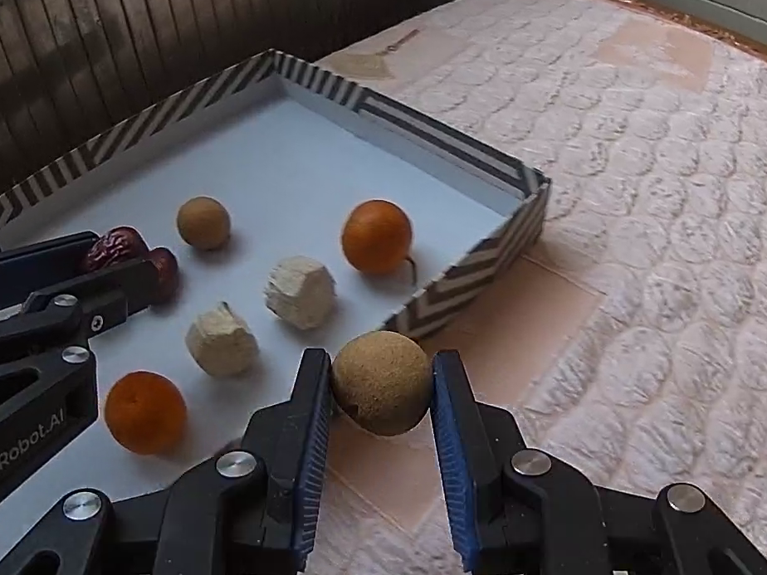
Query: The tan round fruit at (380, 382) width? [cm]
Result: 2.2 centimeters.
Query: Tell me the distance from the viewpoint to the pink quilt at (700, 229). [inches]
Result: 9.4 inches.
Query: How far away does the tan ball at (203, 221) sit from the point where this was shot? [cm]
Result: 23.8 centimeters.
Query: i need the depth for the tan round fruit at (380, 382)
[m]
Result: 0.107 meters.
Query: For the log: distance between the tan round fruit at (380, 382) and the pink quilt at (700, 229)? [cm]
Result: 22.5 centimeters.
